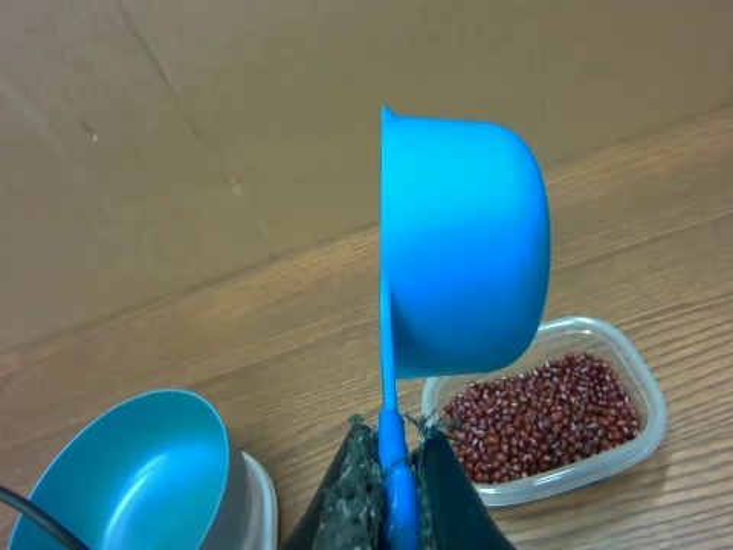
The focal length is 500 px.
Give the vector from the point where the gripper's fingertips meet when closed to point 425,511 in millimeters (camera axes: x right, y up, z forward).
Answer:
(0, 2, -28)

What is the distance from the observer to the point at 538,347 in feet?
1.259

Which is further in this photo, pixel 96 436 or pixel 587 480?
pixel 96 436

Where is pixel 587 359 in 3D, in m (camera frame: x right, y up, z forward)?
(0.174, -0.067, 0.376)

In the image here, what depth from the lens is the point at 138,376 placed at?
0.598 meters

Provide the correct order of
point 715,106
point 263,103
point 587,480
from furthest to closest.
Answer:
point 715,106 > point 263,103 > point 587,480

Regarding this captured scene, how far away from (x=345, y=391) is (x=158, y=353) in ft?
0.861

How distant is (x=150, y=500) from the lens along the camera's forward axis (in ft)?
1.406

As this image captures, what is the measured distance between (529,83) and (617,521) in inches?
17.38

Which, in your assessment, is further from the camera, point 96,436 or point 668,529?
point 96,436

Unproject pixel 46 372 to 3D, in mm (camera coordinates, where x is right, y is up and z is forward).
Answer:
(-403, -123, 663)

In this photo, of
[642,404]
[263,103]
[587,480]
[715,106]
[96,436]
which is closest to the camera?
[587,480]

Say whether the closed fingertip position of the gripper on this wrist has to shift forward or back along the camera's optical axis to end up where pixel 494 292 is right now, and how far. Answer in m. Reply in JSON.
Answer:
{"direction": "forward", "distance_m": 0.019}

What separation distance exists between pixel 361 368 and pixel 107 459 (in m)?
0.228

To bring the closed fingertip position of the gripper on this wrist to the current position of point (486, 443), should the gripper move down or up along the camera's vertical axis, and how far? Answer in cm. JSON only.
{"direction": "down", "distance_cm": 8.7}

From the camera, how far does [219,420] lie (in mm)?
377

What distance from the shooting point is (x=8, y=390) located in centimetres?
66.1

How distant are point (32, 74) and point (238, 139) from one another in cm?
19.0

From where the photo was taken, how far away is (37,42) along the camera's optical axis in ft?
1.551

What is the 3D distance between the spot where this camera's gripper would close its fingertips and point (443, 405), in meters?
0.301

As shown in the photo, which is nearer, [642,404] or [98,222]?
[642,404]

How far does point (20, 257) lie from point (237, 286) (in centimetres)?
24.9

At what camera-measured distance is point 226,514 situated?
34.3cm

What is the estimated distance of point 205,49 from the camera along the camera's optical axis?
0.489 metres

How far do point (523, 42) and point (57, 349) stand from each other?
69.3 centimetres

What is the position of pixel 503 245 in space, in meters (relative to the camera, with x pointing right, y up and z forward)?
(0.032, 0.007, 0.112)

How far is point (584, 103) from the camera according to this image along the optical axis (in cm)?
56.3
